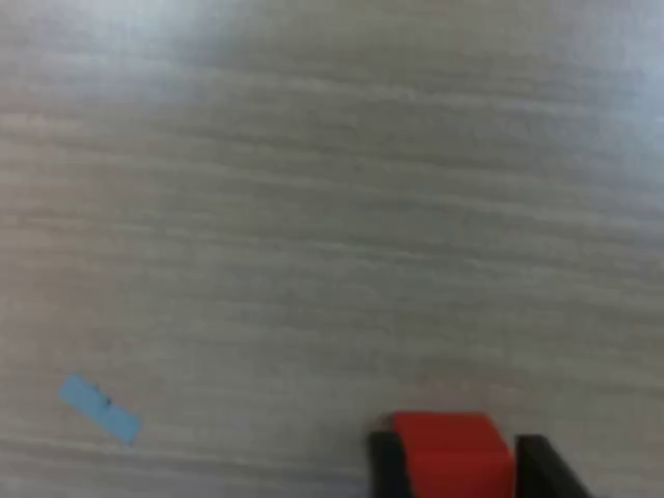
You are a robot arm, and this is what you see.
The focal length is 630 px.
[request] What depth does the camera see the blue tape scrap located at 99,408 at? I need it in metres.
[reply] I'd estimate 0.171 m.
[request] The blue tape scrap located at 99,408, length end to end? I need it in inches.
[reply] Roughly 0.9 in.
